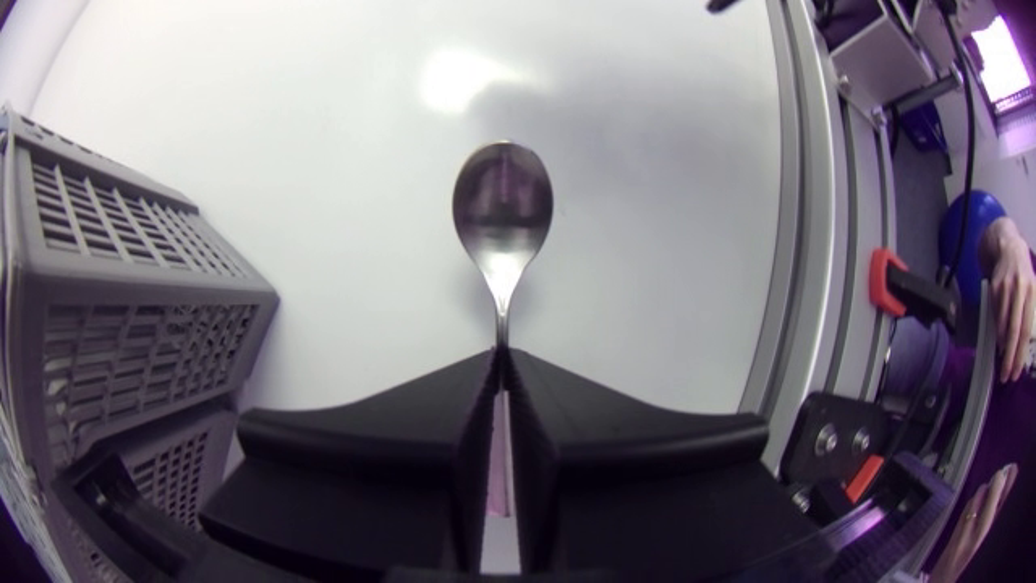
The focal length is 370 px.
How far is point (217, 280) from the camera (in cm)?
9.6
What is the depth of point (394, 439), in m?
0.035
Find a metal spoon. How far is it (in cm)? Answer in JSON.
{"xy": [502, 191], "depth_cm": 10.2}
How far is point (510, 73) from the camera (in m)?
0.147
